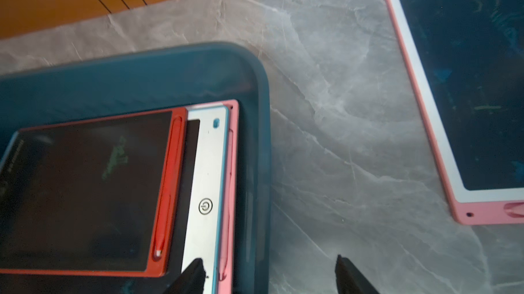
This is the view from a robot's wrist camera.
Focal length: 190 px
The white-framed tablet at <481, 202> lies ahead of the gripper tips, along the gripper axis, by 6 cm.
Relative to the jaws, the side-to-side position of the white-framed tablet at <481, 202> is 17 cm to the right.
